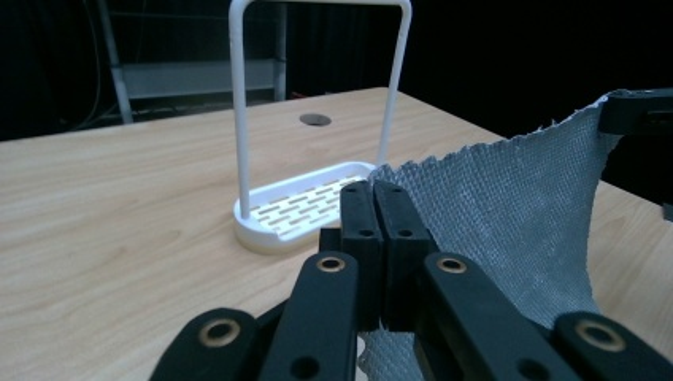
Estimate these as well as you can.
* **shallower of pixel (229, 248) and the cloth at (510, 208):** The cloth at (510, 208)
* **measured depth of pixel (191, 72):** 156 cm
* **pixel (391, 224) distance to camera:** 8 cm
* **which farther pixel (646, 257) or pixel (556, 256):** Pixel (646, 257)
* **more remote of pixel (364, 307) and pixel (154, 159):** Pixel (154, 159)
